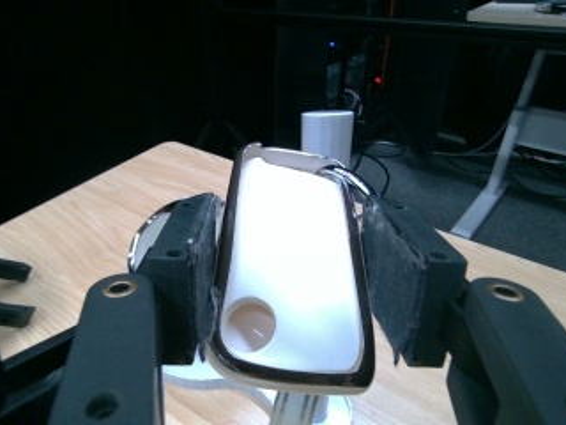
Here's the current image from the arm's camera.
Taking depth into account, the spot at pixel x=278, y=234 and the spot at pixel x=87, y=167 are 122.3cm apart.
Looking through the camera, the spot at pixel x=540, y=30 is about 84.4cm away.
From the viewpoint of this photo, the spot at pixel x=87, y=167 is 114.5cm away.
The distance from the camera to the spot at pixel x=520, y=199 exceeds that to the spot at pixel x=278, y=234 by 154.1cm.
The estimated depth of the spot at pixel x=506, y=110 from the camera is 178.6cm.
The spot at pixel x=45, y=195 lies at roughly 105.0cm from the camera.
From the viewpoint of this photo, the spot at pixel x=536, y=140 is 144.4cm away.
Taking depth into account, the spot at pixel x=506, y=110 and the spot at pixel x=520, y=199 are 43.2cm apart.
